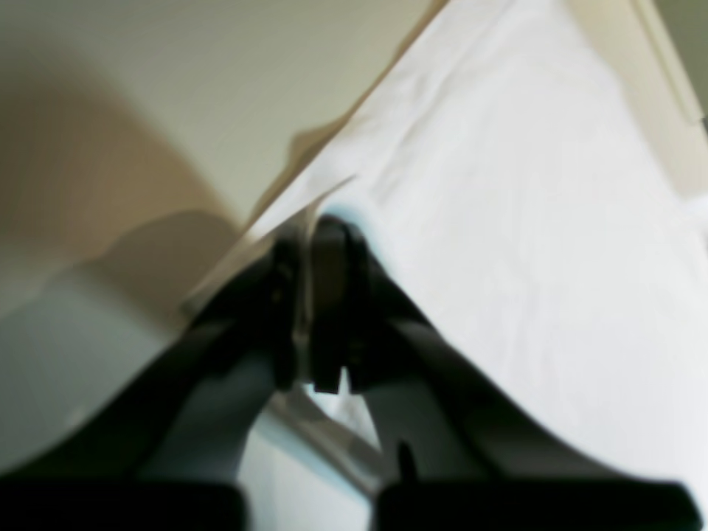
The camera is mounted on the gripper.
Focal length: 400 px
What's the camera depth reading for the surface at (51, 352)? Approximately 4.4 inches
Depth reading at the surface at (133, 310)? Approximately 4.9 inches
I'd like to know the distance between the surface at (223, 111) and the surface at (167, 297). Approximately 3.0 inches
